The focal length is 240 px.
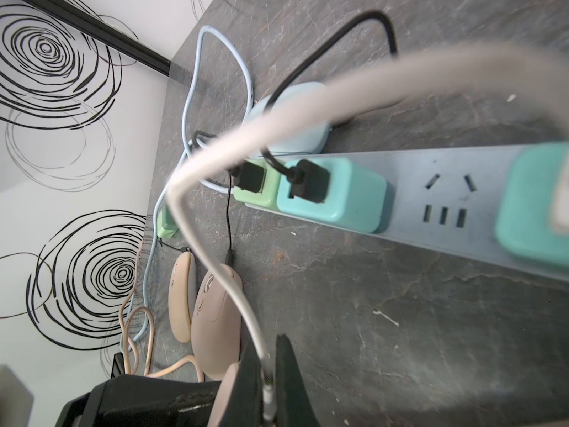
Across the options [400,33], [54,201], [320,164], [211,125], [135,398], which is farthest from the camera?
[54,201]

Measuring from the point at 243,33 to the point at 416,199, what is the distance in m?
0.34

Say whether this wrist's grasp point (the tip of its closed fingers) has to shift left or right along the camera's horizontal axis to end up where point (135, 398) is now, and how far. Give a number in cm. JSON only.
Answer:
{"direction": "left", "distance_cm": 7.5}

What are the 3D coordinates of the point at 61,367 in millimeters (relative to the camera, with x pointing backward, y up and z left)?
(-496, -320, 497)

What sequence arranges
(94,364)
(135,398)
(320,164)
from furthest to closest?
(94,364), (135,398), (320,164)

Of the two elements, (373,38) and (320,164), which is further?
(373,38)

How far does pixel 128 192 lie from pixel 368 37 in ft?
2.06

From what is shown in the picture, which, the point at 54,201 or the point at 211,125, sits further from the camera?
the point at 54,201

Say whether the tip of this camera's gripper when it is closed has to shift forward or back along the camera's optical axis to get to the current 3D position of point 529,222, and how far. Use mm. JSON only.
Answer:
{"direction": "back", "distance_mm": 36}

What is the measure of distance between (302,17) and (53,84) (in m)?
0.60

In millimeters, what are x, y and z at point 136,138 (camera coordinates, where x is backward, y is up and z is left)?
(-608, 186, 397)

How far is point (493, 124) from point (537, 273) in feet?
0.23

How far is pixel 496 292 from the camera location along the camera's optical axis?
0.12 metres

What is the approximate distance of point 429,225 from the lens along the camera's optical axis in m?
0.12

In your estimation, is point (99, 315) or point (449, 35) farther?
point (99, 315)

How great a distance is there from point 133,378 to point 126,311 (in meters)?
0.56

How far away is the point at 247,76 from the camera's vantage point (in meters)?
0.29

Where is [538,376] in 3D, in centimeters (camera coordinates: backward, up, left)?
(-10.6, -6.2, -10.2)

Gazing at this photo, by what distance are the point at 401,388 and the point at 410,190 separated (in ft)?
0.33

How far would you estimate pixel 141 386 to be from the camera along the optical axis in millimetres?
130

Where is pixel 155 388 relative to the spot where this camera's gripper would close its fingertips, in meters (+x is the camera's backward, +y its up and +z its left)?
(-0.034, -0.041, 0.066)

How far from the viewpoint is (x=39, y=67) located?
1.579ft

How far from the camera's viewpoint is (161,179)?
0.51 m

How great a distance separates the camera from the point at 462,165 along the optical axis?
0.11 metres

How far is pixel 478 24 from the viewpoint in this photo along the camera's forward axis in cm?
13.8

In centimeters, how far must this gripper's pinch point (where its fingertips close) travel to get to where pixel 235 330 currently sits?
15.7

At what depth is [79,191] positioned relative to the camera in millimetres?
525
